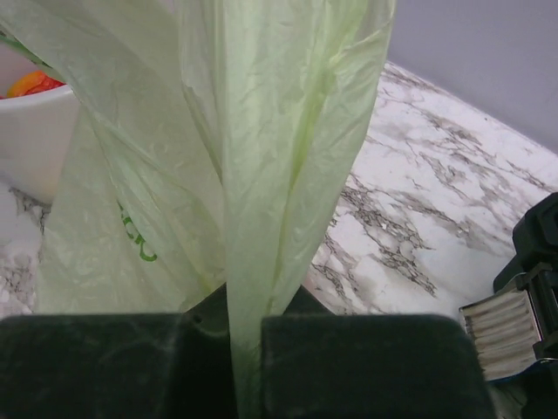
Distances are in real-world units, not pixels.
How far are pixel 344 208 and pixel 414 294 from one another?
122 millimetres

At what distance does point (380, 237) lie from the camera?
1.222 ft

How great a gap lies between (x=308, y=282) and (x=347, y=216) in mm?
98

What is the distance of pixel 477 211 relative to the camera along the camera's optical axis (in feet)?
1.330

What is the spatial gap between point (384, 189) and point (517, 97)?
28.4 cm

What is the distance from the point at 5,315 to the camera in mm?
295

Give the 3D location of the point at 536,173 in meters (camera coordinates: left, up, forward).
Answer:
(-0.345, 0.051, 0.457)

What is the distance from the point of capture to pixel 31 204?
0.378 metres

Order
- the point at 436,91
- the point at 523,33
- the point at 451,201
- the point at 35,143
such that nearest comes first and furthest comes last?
the point at 35,143, the point at 451,201, the point at 523,33, the point at 436,91

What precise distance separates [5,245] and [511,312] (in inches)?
18.21

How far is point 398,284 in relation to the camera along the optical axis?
337 mm

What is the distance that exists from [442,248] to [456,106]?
30.4cm

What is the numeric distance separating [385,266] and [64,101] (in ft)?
1.068

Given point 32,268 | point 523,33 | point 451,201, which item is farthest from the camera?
point 523,33

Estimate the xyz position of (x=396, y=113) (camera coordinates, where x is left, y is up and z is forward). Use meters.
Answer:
(-0.180, 0.152, 0.533)

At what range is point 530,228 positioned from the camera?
0.836 ft

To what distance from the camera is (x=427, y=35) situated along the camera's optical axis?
1.907 feet

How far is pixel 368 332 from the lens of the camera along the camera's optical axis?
0.110 feet

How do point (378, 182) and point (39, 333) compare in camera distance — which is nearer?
point (39, 333)

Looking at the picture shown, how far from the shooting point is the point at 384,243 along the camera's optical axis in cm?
36.8

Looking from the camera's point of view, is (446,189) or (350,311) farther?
(446,189)

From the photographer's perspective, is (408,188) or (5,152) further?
(408,188)

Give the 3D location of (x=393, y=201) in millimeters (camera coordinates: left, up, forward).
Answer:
(-134, 12, 409)
